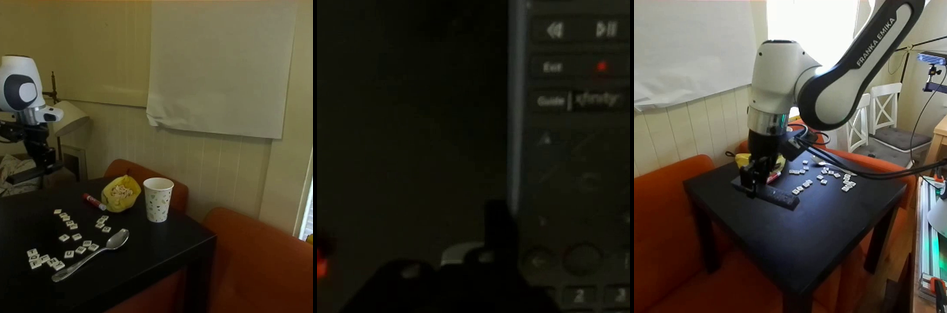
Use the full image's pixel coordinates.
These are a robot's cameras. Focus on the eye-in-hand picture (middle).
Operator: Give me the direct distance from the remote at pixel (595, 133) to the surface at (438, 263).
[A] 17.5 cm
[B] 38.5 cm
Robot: A
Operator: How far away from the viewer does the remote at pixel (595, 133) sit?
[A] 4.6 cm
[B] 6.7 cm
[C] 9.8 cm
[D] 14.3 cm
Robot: D
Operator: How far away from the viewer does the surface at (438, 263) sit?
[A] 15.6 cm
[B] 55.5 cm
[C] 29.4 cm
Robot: C
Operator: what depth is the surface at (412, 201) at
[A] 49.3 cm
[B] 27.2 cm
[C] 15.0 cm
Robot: B
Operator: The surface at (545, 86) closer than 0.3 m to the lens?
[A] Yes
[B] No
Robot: A
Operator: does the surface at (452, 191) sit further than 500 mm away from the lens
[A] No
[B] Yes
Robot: A
